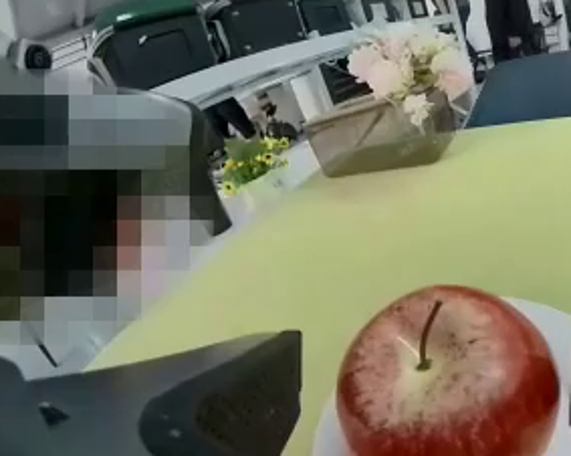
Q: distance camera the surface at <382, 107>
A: Approximately 37.0 centimetres
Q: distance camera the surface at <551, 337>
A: Approximately 10.7 centimetres
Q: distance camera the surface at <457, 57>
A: Approximately 28.1 centimetres
